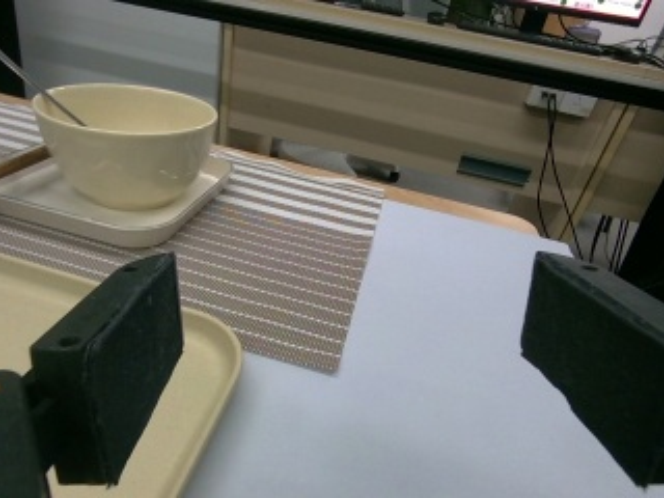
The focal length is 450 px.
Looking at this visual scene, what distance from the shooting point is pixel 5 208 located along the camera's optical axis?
0.281m

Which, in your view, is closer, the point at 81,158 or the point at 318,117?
the point at 81,158

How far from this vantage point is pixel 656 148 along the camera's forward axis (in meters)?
1.275

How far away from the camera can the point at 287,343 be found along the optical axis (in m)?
0.234

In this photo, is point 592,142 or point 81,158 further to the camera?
point 592,142

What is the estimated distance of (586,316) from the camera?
0.081 metres

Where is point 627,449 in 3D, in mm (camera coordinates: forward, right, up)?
(74, 47, -32)

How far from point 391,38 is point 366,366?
0.937 meters

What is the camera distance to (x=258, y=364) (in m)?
0.218

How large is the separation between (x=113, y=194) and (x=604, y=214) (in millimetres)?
1476

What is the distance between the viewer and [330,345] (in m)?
0.239

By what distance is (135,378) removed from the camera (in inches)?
3.01

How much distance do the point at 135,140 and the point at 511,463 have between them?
262mm

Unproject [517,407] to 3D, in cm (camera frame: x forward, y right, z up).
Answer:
(22.5, 9.1, -7.8)

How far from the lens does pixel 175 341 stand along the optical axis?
9.6 centimetres

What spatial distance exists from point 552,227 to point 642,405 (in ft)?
4.978

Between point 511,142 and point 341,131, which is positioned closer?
point 511,142

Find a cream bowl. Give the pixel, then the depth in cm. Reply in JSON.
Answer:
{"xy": [125, 133], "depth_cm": 26.3}
